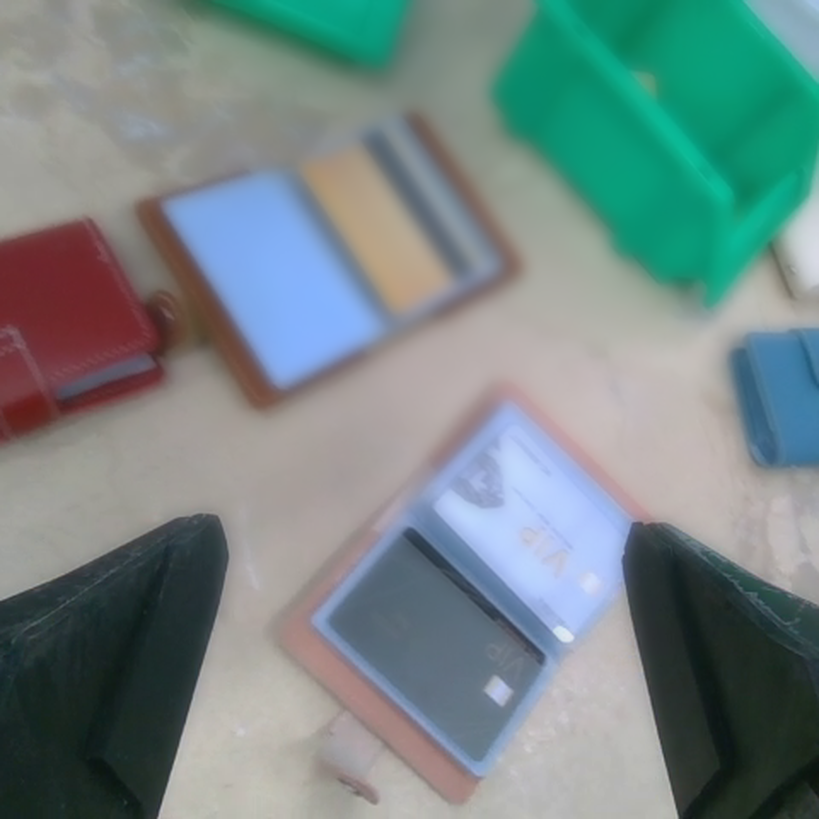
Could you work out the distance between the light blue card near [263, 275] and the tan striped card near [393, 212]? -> The distance separating the light blue card near [263, 275] and the tan striped card near [393, 212] is roughly 7.1 centimeters.
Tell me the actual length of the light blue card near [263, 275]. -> The real-world length of the light blue card near [263, 275] comes to approximately 9.4 centimeters.
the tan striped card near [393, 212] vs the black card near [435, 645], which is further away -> Between the tan striped card near [393, 212] and the black card near [435, 645], the more distant from the lens is the tan striped card.
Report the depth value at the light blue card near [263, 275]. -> The light blue card near [263, 275] has a depth from the camera of 32.1 centimeters.
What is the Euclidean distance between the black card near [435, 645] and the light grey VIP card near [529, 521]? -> The distance separating the black card near [435, 645] and the light grey VIP card near [529, 521] is roughly 6.7 centimeters.
